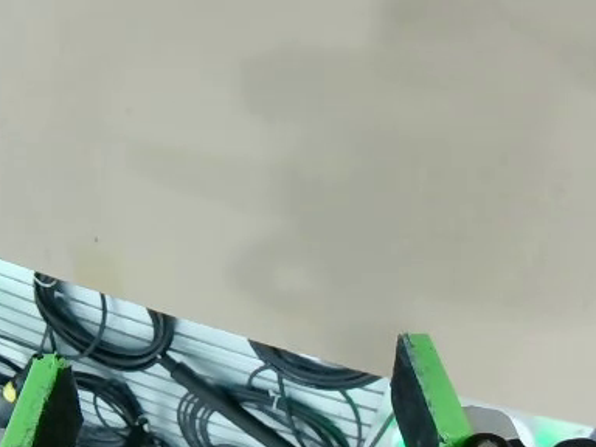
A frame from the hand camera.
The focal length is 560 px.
nearer to lens (pixel column 432, row 28 / pixel column 70, row 135) ... pixel column 432, row 28
depth reading for pixel column 124, row 30 ... 0.288 metres
dist pixel column 70, row 135 to pixel column 28, row 348 ... 0.513 metres
deeper of pixel column 28, row 348 and pixel column 331, row 13 ... pixel column 28, row 348
pixel column 408, row 283 z-depth ... 0.331 metres
pixel column 53, row 438 distance from pixel column 432, row 28 ... 0.231 metres
depth reading for pixel column 53, row 438 ... 0.105 metres
